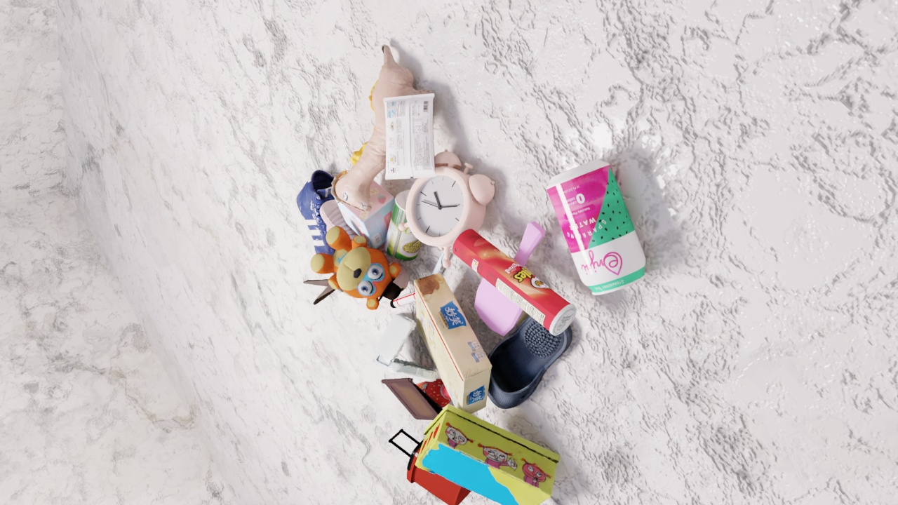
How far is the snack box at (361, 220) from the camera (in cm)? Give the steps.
Edges: (373, 181), (381, 248)
Actual size across the view ~ 12.8 cm
Size in the image = sqrt((381 - 373)**2 + (248 - 181)**2) = 67 px
Focal length ~ 640 px
Distance = focal length * actual size / size in the image = 640 * 12.8 / 67 = 122.3 cm
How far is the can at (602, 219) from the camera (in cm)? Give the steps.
Edges: (572, 168), (619, 289)
Actual size across the view ~ 17.2 cm
Size in the image = sqrt((619 - 572)**2 + (289 - 168)**2) = 130 px
Distance = focal length * actual size / size in the image = 640 * 17.2 / 130 = 84.7 cm
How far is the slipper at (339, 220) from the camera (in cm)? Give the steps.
Edges: (377, 197), (401, 288)
Actual size across the view ~ 18.8 cm
Size in the image = sqrt((401 - 377)**2 + (288 - 197)**2) = 94 px
Distance = focal length * actual size / size in the image = 640 * 18.8 / 94 = 128.0 cm
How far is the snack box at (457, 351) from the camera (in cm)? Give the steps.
Edges: (418, 278), (483, 408)
Actual size across the view ~ 25.3 cm
Size in the image = sqrt((483 - 418)**2 + (408 - 278)**2) = 145 px
Distance = focal length * actual size / size in the image = 640 * 25.3 / 145 = 111.7 cm
